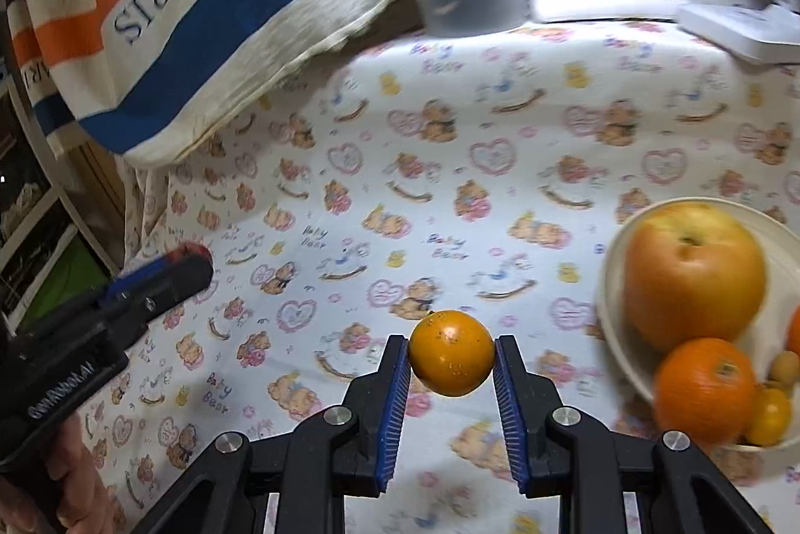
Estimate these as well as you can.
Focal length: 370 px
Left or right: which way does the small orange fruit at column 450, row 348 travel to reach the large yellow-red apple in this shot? Right
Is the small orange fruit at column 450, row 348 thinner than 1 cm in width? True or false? False
